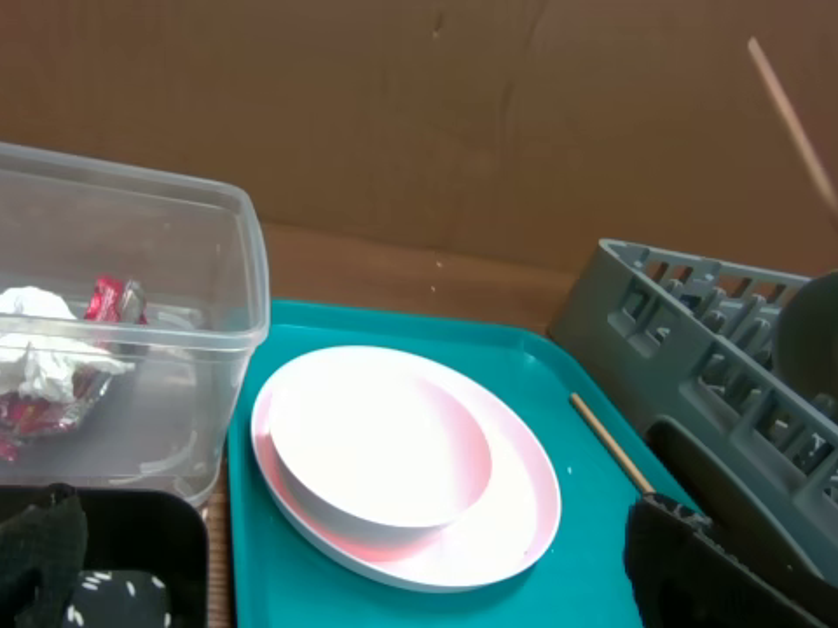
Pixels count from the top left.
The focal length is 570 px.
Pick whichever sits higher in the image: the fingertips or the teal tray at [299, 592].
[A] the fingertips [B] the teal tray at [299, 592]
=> A
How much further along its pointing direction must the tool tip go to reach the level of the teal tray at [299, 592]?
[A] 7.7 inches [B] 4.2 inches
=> B
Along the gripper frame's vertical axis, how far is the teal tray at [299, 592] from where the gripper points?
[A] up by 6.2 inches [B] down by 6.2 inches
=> B
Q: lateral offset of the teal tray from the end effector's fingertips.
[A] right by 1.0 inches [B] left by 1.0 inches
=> B
